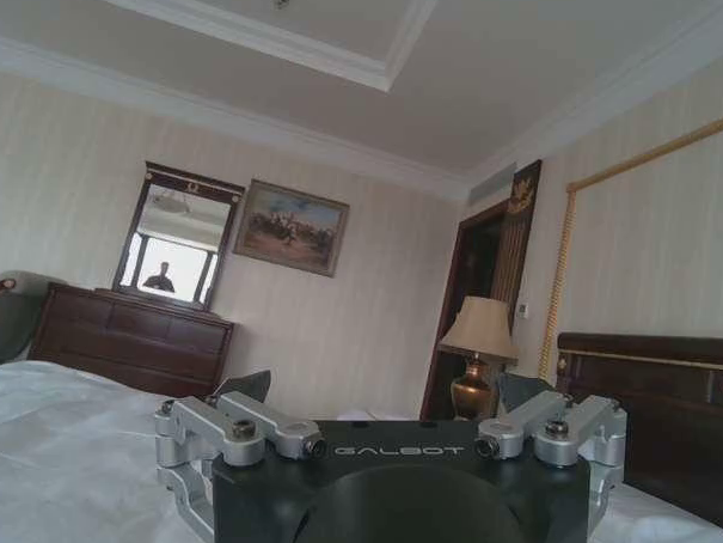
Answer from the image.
Input: Which object, the surface at (246, 252) or the surface at (421, 20), has more distance to the camera?
Output: The surface at (246, 252)
Input: From this vantage point, how far off is the surface at (26, 275)?
Output: 2.71 m
Input: Quick one: depth of the surface at (170, 218)?
Output: 3.49 m
Input: So how far away from us is the surface at (365, 301) in this picture?
Output: 3.77 m
Input: Depth to the surface at (544, 59), please.
Output: 2.35 m
Input: How far apart, point to point, are the surface at (544, 59) and the surface at (421, 20)?
Output: 0.65 m
Input: Q: distance between the surface at (170, 218) and the surface at (26, 275)?
Output: 1.03 m
